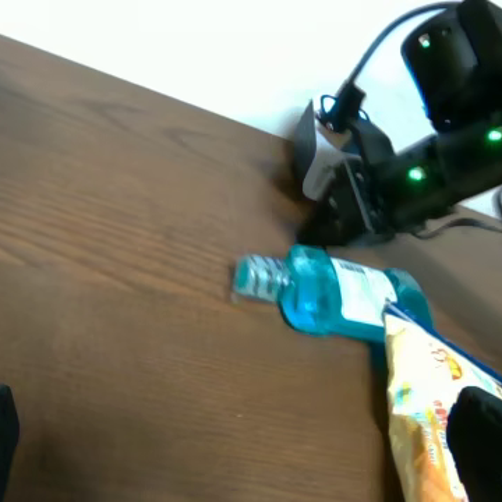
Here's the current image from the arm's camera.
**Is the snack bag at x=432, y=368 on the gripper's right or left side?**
Right

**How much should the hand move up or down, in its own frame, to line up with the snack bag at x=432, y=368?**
Down 0.144 metres

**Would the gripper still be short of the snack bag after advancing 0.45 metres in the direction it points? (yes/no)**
No

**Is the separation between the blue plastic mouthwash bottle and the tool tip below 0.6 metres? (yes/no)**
Yes

